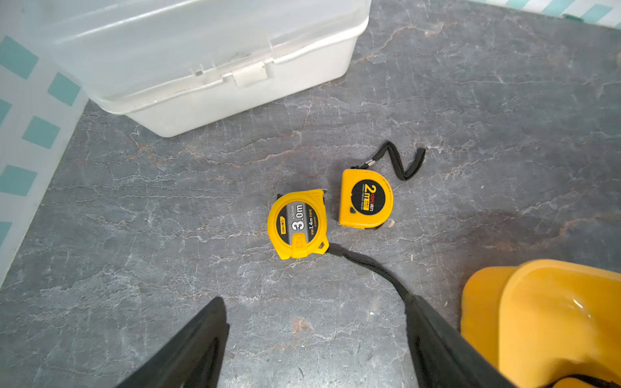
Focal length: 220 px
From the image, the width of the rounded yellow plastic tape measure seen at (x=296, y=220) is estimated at 5.7cm.
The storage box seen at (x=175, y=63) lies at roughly 17.5cm from the camera.
